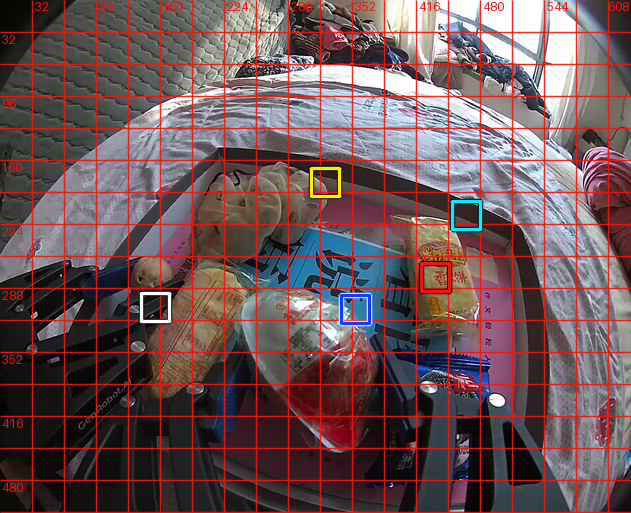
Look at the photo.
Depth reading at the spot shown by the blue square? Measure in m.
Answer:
0.147 m.
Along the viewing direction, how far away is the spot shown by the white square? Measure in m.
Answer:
0.111 m.
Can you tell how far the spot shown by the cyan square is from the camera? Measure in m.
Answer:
0.184 m.
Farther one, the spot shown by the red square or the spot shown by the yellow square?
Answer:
The spot shown by the yellow square.
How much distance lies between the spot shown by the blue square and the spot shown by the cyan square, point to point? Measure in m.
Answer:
0.134 m.
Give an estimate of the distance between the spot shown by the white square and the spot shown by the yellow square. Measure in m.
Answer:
0.168 m.
